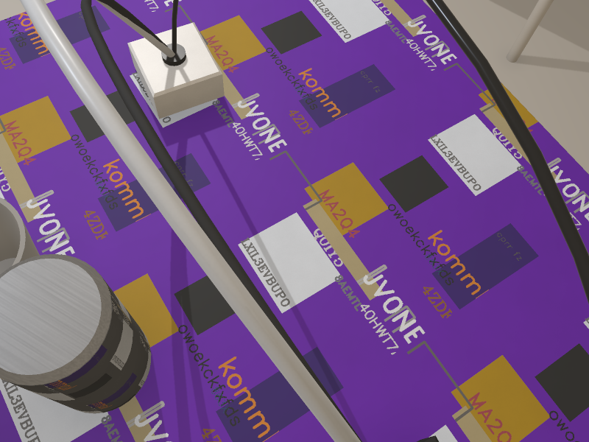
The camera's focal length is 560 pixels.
Estimate the distance from the camera to the can seen at <69, 335>. Measure in mm. Leave out the unit. -> 267
Does the spot at pixel <52, 323> lie farther from the camera than the spot at pixel <459, 247>? Reply YES or NO. -> NO
Of the spot at pixel <11, 362> and the spot at pixel <24, 245>, is the latter farther from the camera? Reply YES or NO. -> YES
distance from camera to the spot at pixel <178, 214> in mm? Leave out the unit. -> 142
Give me the depth of the spot at pixel <111, 278>. Measure in mm. Leave out the unit. -> 407
Estimate the camera's range to the spot at pixel <54, 274>. Measure in mm. Leave out the unit. -> 280
